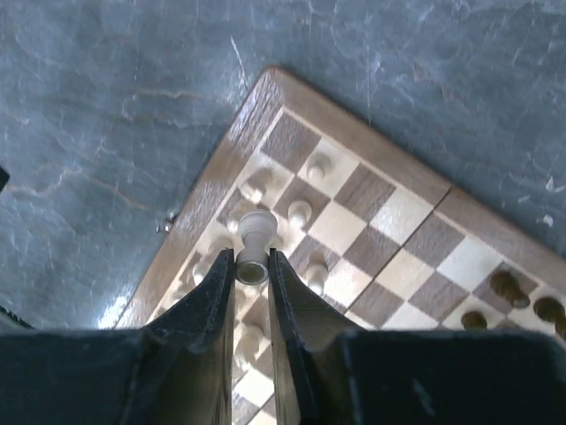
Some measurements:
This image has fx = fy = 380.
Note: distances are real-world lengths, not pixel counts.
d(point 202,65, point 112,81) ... 3 in
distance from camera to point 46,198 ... 13 in
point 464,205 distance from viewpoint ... 10 in
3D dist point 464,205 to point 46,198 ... 13 in
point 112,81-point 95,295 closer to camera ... Point 112,81
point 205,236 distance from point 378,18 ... 8 in
